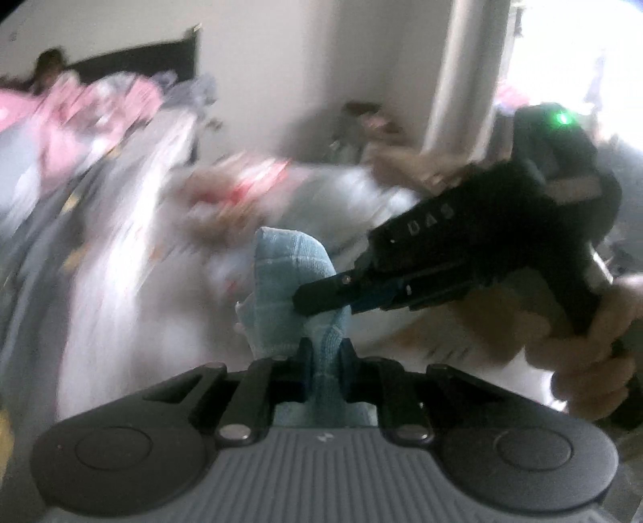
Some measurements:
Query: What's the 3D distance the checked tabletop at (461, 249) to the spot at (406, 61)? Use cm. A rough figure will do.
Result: The camera can't see the checked tabletop from here.
